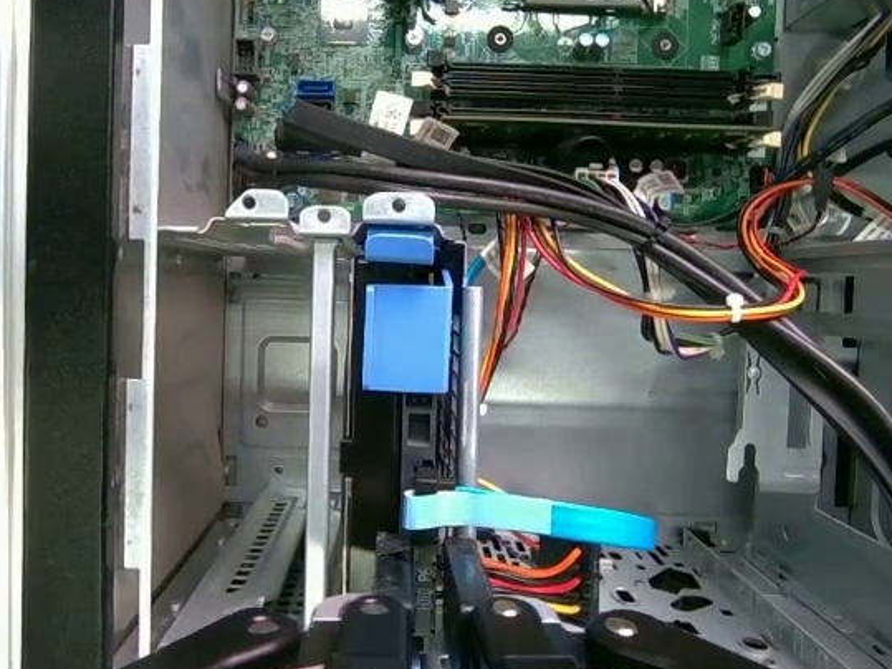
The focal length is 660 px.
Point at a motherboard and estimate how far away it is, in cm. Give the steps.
Pixel: (551, 24)
Endpoints: (235, 57), (773, 57)
Size in the image = 773 - 235 = 538 px
Actual size ≈ 24.2 cm
Depth = focal length × actual size / size in the image = 660 × 24.2 / 538 = 29.7 cm
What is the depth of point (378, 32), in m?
0.29
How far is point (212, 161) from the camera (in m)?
0.27
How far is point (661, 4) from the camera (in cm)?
29.1
